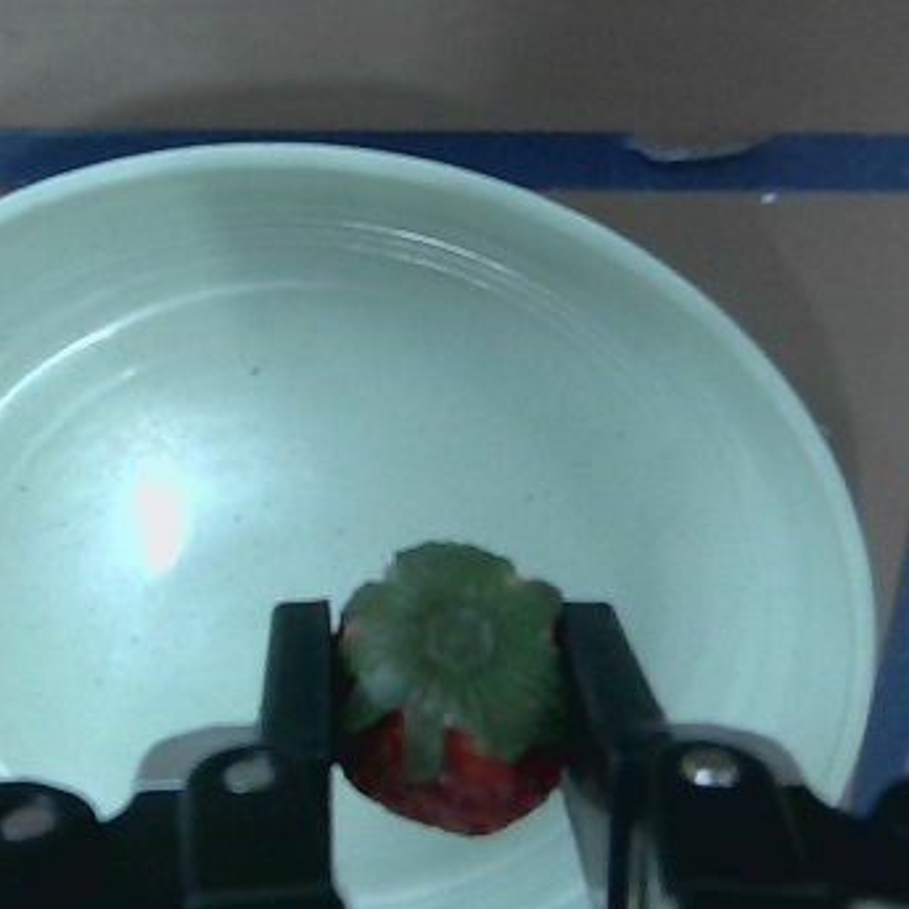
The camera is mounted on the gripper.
Is it the strawberry or the plate that's closer to the camera?
the strawberry
